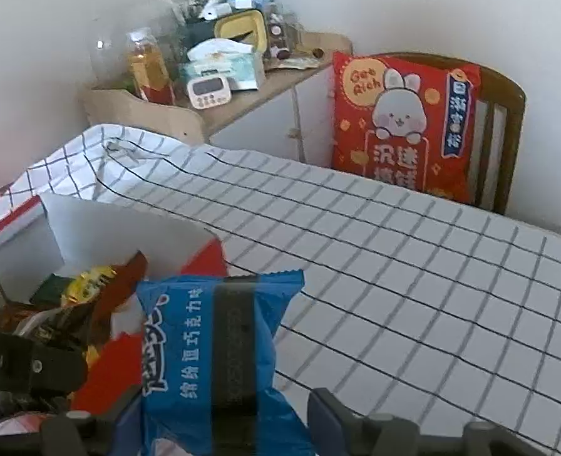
Question: how far the surface at (71, 47) from the surface at (392, 32)
Measure in inches.
Answer: 30.1

Question: Find the depth of the surface at (465, 450). Measure in inches.
Answer: 3.0

Question: So which is further, the surface at (71, 47) or the surface at (353, 4)?
Answer: surface at (353, 4)

Question: what is the distance from camera to the surface at (392, 32) minus the distance to the surface at (2, 84)
Measure in inches.
Answer: 13.0

Question: Give the depth of the surface at (223, 348) relative to the camera. Measure in inches.
Answer: 5.2

Question: What's the distance to the surface at (199, 399) from the camera position (inches)?
Answer: 4.8

Question: How far do you reckon the surface at (353, 4) is from the surface at (223, 348) (inches)?
Answer: 46.4

